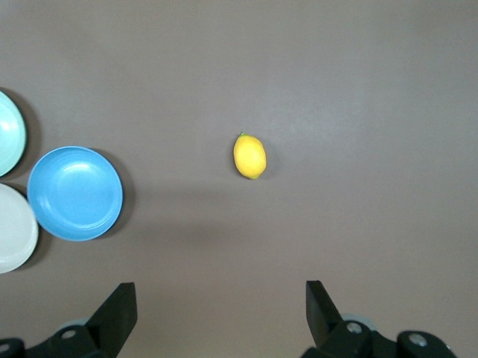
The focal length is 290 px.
Input: Find: distance between gripper tips and the lemon at (249,153).
A) 647mm
B) 390mm
Output: B
